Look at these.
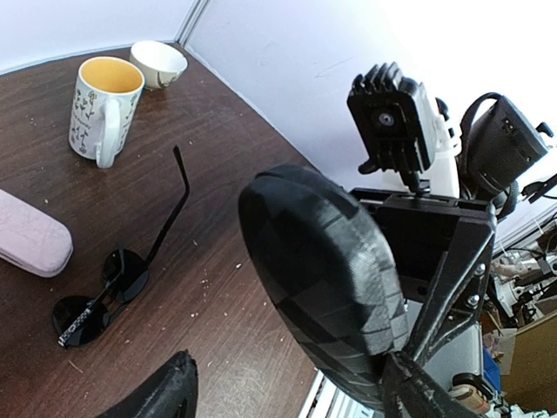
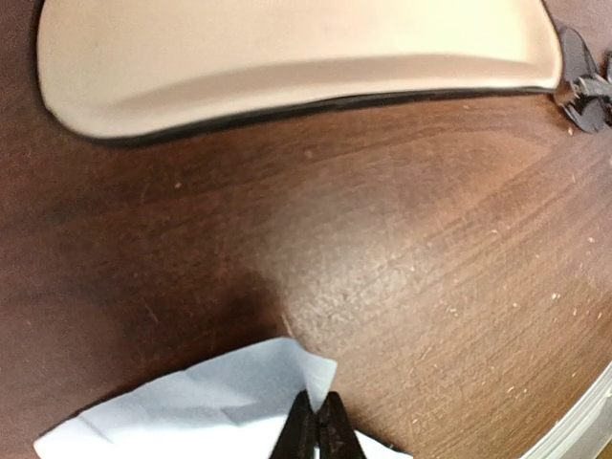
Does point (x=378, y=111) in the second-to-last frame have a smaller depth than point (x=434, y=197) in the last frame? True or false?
False
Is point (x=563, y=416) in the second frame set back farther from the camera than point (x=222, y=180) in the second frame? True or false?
True
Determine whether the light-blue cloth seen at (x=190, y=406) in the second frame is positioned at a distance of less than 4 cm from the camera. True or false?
False
